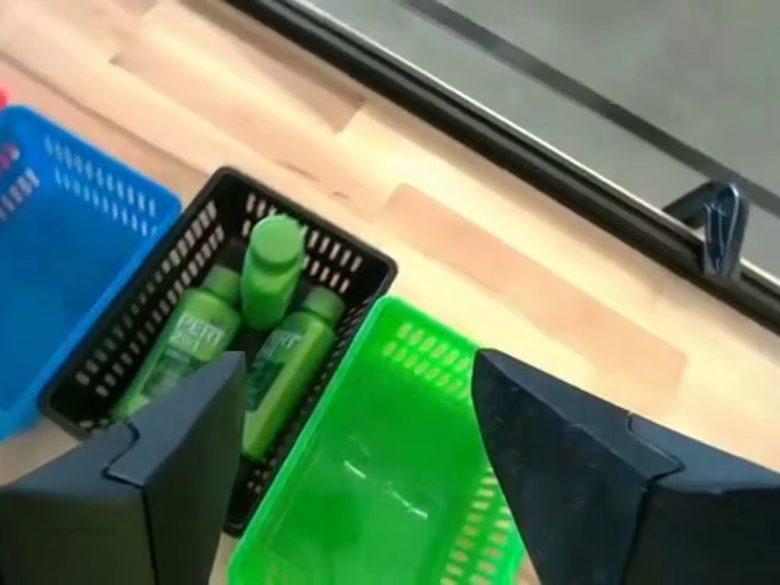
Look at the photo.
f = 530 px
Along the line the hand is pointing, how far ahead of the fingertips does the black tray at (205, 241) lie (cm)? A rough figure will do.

Approximately 20cm.

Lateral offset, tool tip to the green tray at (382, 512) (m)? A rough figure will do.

Roughly 0.02m to the right.

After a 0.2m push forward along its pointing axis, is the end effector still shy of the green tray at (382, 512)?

Nope

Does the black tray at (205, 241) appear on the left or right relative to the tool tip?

left

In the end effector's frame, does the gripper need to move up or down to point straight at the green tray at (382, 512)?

For pointing at the green tray at (382, 512), the required vertical shift in the gripper's own frame is down.

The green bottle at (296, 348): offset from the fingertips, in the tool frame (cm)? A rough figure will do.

You'd move 2cm to the left, 7cm down and 16cm forward.

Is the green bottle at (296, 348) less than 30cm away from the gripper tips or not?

Yep

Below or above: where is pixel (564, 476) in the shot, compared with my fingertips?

Pixel (564, 476) appears below the fingertips in the shot.

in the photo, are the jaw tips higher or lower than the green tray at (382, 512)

In the photo, the jaw tips appear higher than the green tray at (382, 512).

